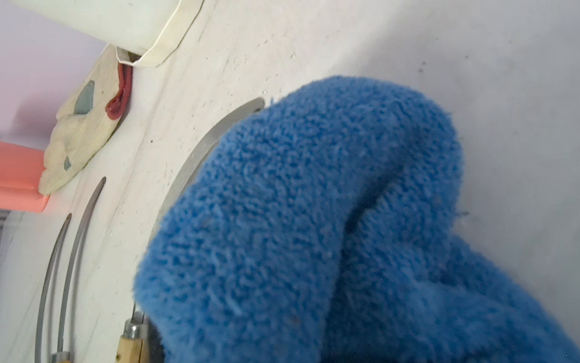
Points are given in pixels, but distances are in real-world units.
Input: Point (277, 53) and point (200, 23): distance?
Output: 0.11m
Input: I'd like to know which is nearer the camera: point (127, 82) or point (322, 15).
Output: point (322, 15)
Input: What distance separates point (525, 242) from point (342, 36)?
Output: 0.11m
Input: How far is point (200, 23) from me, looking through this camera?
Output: 0.25m
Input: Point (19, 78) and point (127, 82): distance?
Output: 0.28m
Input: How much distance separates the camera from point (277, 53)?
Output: 0.19m
